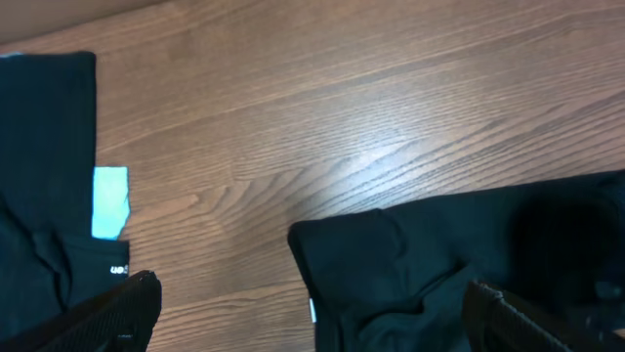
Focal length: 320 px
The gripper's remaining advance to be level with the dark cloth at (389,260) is 193 mm.
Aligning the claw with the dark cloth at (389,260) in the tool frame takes 80 mm right and 156 mm down.
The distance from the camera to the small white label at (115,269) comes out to 368 mm.
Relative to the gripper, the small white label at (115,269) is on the left.
